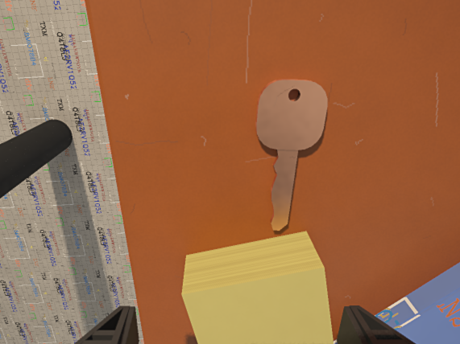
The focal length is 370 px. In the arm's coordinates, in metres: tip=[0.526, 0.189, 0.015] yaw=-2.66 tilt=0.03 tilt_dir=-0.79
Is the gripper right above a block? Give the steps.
Block: pixel (260, 310)
Going straight down, the gripper lands at: (236, 294)
Gap right in the picture: about 0.009 m
Gap up in the picture: about -0.007 m
Picture right, in the arm's axes = (cos(yaw), sin(yaw)) = (cos(-2.66), sin(-2.66)) = (-0.886, -0.463)
Picture up, in the arm's axes = (-sin(yaw), cos(yaw)) = (0.463, -0.886)
Move = gap right * picture right + gap up * picture up = 0.009 * (-0.886, -0.463) + (-0.007) * (0.463, -0.886) = (-0.011, 0.002) m
Target = tip + move = (0.526, 0.189) + (-0.011, 0.002) = (0.515, 0.191) m
Distance to move = sqrt((-0.011)^2 + 0.002^2) = 0.011 m
Lined up (within 0.02 m)? 0.011 < 0.02, so yes
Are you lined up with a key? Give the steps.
Key: pixel (288, 133)
Going straight down, the gripper lands at: (236, 294)
Gap right in the picture: about 0.018 m
Gap up in the picture: about 0.052 m
Picture right, in the arm's axes = (cos(yaw), sin(yaw)) = (cos(-2.66), sin(-2.66)) = (-0.886, -0.463)
Picture up, in the arm's axes = (-sin(yaw), cos(yaw)) = (0.463, -0.886)
Move = gap right * picture right + gap up * picture up = 0.018 * (-0.886, -0.463) + 0.052 * (0.463, -0.886) = (0.008, -0.054) m
Target = tip + move = (0.526, 0.189) + (0.008, -0.054) = (0.534, 0.135) m
Distance to move = sqrt(0.008^2 + (-0.054)^2) = 0.055 m
Lined up (within 0.02 m)? 0.055 >= 0.02, so no
